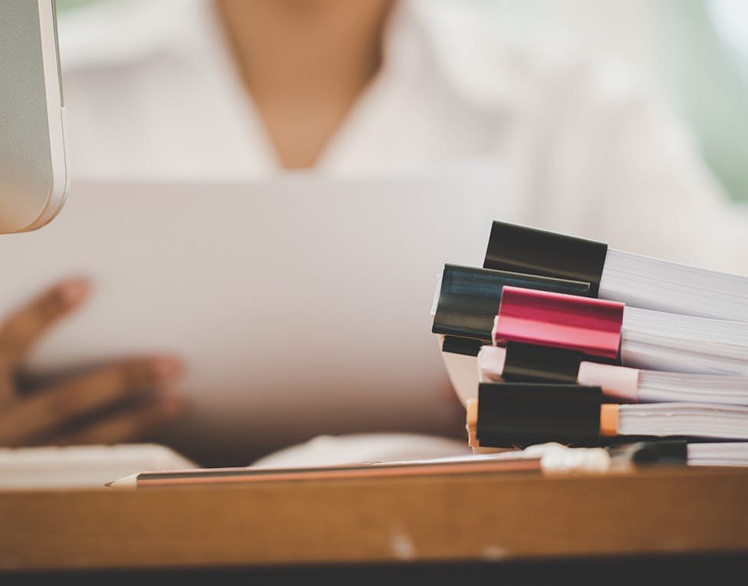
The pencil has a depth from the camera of 42.1 cm.
